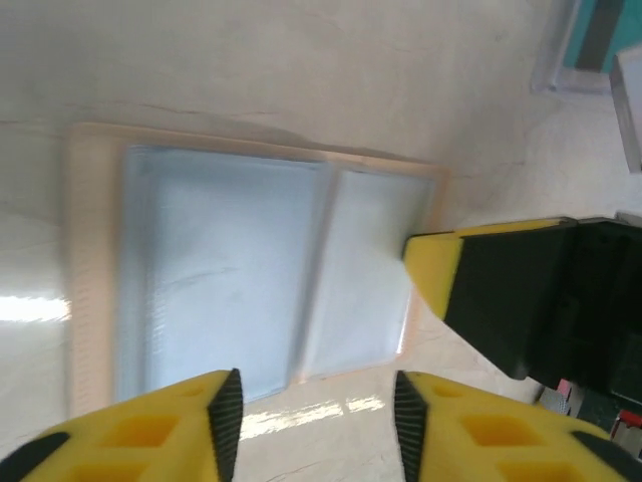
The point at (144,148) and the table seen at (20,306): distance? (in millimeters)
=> 58 millimeters
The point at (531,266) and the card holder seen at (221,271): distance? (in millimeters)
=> 110 millimeters
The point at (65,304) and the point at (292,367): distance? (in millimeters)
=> 98 millimeters
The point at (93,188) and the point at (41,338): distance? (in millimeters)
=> 50 millimeters
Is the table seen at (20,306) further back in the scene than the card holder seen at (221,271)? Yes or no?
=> no
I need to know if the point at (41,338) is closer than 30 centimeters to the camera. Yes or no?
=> yes
